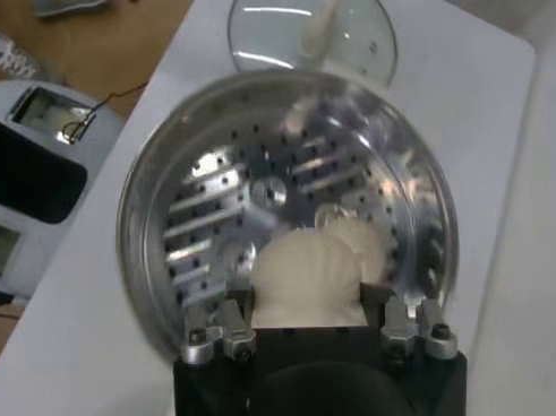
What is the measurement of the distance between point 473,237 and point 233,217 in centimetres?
40.5

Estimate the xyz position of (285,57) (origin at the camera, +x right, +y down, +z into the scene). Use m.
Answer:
(0.013, -0.241, 0.599)

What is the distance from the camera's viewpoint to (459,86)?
633 millimetres

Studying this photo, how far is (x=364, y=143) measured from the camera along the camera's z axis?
1.357ft

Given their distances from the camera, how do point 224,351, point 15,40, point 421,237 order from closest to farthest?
point 224,351, point 421,237, point 15,40

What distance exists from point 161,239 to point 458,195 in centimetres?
46.3

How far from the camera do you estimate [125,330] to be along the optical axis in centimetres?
49.2

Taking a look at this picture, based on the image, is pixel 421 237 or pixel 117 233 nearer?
pixel 117 233

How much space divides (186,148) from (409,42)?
1.543 feet

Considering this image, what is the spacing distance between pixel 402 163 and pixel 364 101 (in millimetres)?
75

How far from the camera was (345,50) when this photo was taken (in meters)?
0.610

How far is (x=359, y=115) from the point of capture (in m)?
0.384

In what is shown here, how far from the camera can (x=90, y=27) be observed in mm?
1479

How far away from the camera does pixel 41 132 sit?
3.607 feet

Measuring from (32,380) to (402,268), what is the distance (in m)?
0.464

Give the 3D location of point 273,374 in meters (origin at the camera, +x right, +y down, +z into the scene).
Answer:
(-0.002, 0.061, 0.134)

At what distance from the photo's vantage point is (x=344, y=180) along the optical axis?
0.403 meters

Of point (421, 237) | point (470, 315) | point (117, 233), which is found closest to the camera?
point (117, 233)

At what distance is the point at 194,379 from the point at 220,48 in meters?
0.556

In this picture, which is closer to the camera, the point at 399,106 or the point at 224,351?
the point at 224,351

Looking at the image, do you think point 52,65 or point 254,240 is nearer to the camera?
point 254,240

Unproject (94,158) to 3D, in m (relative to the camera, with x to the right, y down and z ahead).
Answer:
(-0.504, -0.135, 1.056)

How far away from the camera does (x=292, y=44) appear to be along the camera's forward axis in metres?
0.606
